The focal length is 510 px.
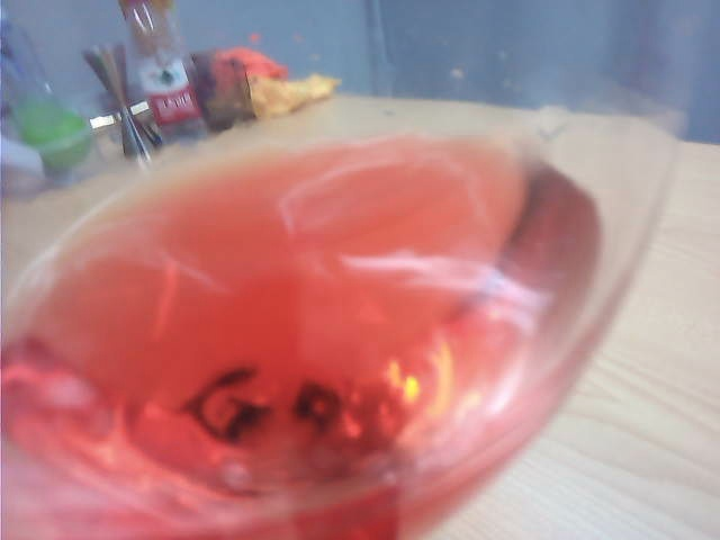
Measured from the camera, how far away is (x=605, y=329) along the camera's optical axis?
0.985ft

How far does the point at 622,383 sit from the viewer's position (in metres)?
0.258

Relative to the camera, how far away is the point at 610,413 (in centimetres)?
24.3

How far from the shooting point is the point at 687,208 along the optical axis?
39.8 centimetres

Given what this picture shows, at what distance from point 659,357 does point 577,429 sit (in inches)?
2.75

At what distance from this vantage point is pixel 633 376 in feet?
0.855

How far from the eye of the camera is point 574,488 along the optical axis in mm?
213

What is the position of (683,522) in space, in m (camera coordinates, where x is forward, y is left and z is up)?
(0.193, -0.120, -0.096)

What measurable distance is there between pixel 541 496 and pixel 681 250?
8.88 inches

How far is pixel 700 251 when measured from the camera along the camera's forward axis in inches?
13.62

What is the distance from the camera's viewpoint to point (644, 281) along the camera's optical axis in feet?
1.075

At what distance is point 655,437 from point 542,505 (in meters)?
0.064

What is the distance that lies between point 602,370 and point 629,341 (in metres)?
0.030

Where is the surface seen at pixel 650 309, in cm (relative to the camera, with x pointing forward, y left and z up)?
(30.3, -16.7, -2.4)

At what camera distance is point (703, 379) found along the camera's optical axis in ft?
0.825

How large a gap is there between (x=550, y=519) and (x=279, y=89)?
83.7 cm

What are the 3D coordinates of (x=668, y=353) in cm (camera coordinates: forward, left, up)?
(27.0, -15.9, -4.5)
